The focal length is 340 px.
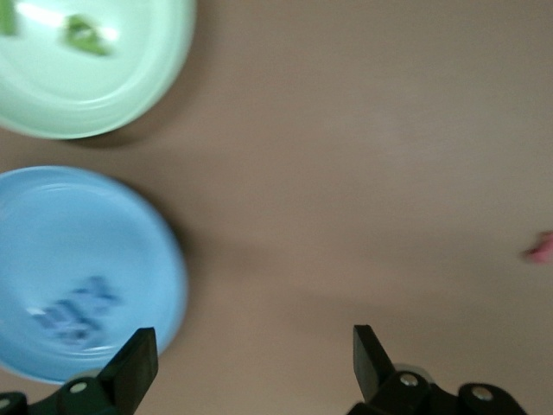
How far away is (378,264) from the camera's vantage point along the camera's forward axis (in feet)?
1.041

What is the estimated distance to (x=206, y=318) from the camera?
0.321 metres

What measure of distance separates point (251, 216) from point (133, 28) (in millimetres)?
180

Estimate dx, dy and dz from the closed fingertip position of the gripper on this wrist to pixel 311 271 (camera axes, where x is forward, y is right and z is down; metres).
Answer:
(0.152, 0.042, 0.000)

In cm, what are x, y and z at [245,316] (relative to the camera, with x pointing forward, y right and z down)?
(32.2, -3.1, 10.3)

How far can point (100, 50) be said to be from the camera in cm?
26.5

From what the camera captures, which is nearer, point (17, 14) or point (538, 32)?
point (17, 14)

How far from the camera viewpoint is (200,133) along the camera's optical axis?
0.286 m

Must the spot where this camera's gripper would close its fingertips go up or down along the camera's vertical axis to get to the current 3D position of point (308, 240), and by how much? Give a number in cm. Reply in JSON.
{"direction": "up", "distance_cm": 3.0}

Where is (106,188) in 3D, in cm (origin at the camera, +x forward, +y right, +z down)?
(28.2, -14.5, -1.7)

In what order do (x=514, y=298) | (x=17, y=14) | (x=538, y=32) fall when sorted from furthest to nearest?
(x=514, y=298)
(x=538, y=32)
(x=17, y=14)

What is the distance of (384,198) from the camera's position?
1.000 feet

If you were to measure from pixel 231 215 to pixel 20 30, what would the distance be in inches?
8.65

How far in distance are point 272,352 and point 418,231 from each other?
0.604 feet

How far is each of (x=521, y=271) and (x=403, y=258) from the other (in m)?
0.121

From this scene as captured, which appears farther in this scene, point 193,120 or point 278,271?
point 278,271

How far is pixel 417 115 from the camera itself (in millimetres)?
291

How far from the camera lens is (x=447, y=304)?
32.9cm

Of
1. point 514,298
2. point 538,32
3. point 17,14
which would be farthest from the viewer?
point 514,298

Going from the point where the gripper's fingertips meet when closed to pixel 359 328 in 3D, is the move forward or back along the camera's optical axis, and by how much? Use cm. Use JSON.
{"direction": "back", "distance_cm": 2.1}

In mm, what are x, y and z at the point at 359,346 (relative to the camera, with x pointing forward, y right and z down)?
(137, 33, 56)

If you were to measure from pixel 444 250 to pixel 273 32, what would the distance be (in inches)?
9.84

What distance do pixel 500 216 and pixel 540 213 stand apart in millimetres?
39

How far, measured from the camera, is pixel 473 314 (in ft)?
1.091

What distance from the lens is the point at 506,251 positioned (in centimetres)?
32.0

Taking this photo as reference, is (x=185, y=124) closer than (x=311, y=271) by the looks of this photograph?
Yes

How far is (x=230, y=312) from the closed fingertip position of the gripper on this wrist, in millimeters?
165
